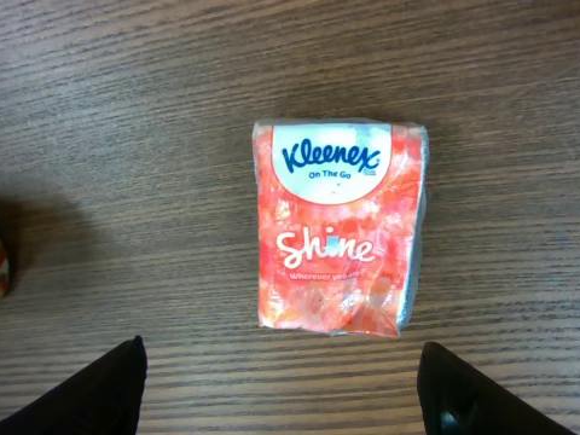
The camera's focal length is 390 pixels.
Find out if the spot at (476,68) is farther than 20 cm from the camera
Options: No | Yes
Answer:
No
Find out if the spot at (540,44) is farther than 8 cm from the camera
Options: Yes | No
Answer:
Yes
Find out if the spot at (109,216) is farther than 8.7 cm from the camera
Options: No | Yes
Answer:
Yes
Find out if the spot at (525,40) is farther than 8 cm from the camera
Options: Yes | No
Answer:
Yes
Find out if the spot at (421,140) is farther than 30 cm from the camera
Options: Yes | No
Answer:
No
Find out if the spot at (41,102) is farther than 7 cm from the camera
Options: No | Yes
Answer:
Yes
